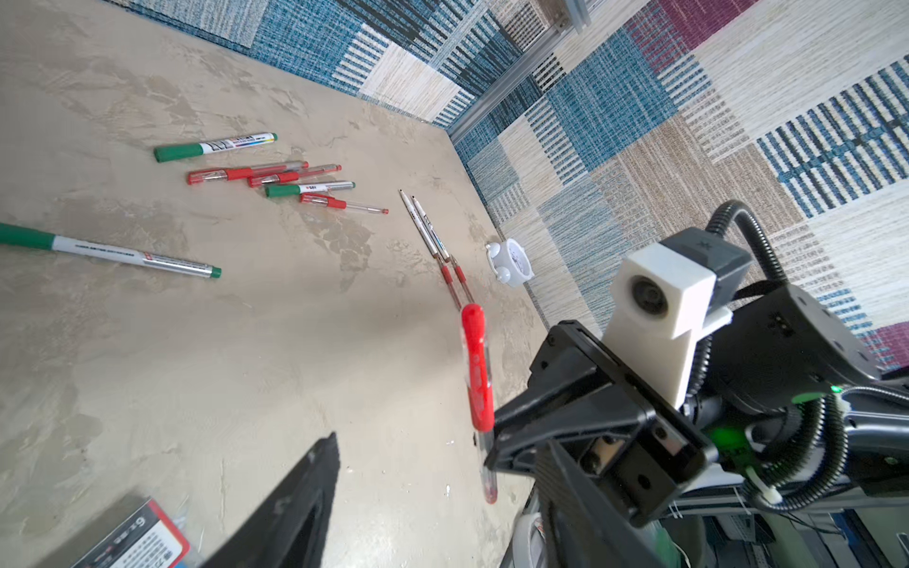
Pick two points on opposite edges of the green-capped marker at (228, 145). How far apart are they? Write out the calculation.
Actual size ≈ 13.5 cm
Endpoints: (154, 155), (276, 139)
Apparent size = √((276 - 154)² + (155 - 139)²) = 123 px
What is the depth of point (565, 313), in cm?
83.1
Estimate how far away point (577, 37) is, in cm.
72.9
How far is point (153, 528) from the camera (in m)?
0.192
